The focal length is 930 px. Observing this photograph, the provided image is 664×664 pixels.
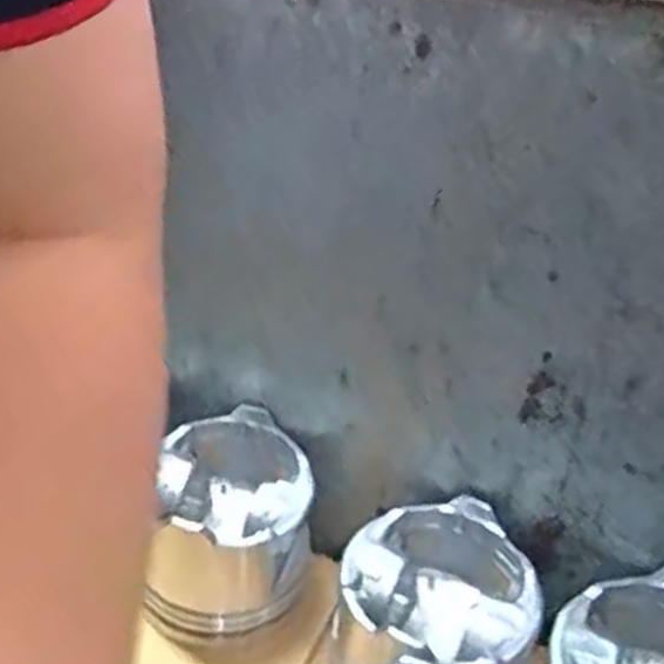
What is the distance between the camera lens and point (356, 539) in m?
0.51

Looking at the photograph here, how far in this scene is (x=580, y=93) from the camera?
40.3 centimetres

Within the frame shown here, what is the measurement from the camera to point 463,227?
1.491 ft

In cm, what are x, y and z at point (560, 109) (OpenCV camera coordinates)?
(10.2, -9.9, 40.9)

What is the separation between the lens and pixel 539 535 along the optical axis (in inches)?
20.97

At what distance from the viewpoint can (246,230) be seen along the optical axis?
0.51m

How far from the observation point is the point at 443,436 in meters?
0.53

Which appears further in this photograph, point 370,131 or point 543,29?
point 370,131

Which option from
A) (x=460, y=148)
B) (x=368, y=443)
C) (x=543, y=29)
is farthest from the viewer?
(x=368, y=443)

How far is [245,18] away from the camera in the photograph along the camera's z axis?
448mm

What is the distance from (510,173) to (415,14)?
86 millimetres

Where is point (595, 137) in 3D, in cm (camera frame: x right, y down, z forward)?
(11.7, -8.6, 40.9)

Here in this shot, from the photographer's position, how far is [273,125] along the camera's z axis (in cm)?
47.1

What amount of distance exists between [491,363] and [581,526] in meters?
0.10

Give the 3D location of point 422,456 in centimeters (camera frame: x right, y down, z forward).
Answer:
(5.0, 6.8, 53.8)

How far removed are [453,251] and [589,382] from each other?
0.308ft

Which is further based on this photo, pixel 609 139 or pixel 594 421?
pixel 594 421

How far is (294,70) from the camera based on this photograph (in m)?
0.45

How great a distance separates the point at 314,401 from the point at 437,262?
12.9 cm

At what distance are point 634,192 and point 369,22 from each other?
143 millimetres

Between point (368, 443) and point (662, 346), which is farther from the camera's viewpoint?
point (368, 443)

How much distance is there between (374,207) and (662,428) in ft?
0.58

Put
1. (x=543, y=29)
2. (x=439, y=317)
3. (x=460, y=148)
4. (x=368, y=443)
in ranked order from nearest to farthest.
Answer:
(x=543, y=29) → (x=460, y=148) → (x=439, y=317) → (x=368, y=443)
